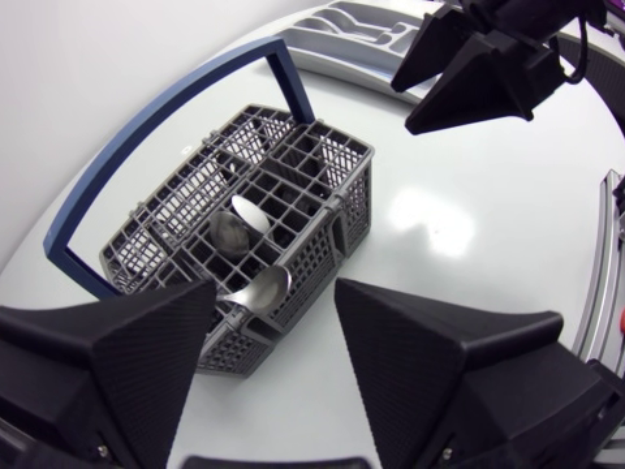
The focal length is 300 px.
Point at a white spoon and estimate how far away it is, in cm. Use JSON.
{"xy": [249, 213], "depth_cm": 18.7}
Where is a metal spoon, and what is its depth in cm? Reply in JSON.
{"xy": [259, 289], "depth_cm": 17.5}
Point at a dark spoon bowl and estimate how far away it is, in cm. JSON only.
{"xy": [225, 235], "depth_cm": 18.6}
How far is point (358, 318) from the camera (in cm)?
8.7
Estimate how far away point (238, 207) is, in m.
0.182
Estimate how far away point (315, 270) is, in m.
0.243
